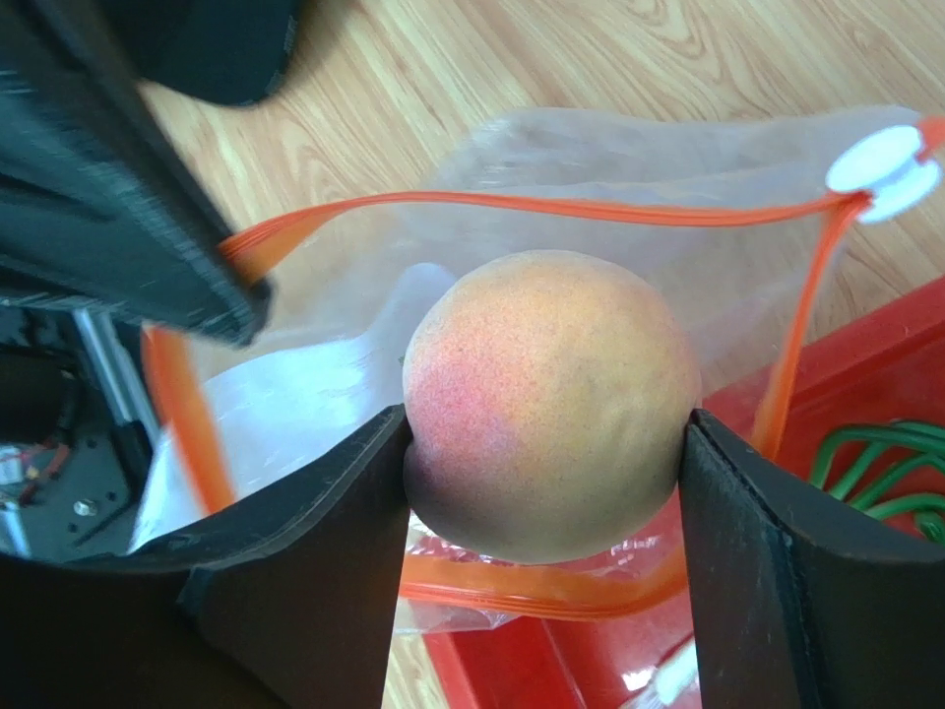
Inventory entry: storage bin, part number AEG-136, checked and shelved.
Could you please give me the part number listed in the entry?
AEG-136
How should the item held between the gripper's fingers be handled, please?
Gently, to avoid bruising it.
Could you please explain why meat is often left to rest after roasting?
Resting lets the juices settle back through the meat, so it stays moist when it is carved.
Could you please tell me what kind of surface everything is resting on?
It is a light surface with a wood-grain pattern.
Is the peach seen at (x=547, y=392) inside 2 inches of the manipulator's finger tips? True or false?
True
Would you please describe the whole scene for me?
A black gripper is holding a round, pink and yellow peach over an open, clear plastic bag with an orange drawstring edge. Beside the bag is a red container with some green, curved strands in it. Everything is above a light wood-grain surface, and more black equipment can be seen on the left.
